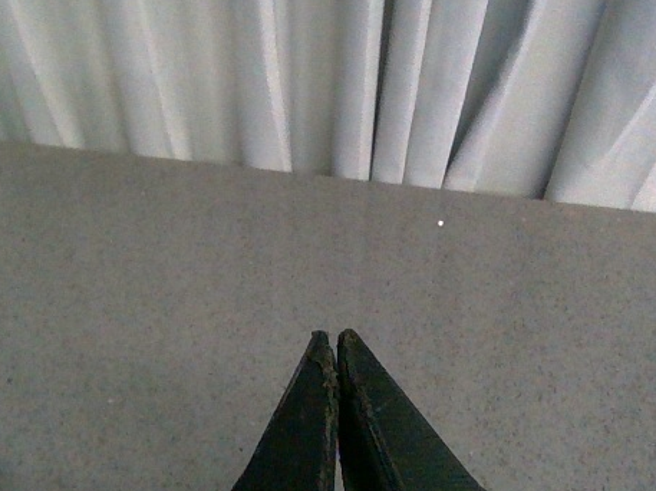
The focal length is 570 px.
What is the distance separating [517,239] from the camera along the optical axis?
0.526 metres

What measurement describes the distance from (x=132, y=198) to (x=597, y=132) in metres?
0.440

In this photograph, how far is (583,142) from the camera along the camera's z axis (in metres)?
0.522

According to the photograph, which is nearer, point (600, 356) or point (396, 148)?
point (600, 356)

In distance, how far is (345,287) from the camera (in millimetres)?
469

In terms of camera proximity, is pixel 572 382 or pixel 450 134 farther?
pixel 450 134

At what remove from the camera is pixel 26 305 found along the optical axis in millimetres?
439

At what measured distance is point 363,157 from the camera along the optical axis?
1.912 feet

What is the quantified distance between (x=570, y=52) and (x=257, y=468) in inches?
20.00

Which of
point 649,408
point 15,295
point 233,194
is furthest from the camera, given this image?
point 233,194

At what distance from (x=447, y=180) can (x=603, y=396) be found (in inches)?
10.18

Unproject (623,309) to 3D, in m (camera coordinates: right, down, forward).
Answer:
(0.227, 0.049, 0.457)

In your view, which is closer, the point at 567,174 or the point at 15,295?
the point at 15,295

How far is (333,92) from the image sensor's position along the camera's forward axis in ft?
1.836

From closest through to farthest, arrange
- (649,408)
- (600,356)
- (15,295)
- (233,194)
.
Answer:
(649,408) < (600,356) < (15,295) < (233,194)

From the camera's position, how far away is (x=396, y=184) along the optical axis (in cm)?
59.5

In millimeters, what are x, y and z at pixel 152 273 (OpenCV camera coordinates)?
(-149, 24, 477)

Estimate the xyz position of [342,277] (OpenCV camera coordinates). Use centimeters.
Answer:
(1.1, 2.6, 47.9)

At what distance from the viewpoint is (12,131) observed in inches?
26.19

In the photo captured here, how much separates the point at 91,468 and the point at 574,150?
46.9 cm

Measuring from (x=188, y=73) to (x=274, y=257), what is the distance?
0.225m

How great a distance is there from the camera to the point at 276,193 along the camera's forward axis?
1.907 feet

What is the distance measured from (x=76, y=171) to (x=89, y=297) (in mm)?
217
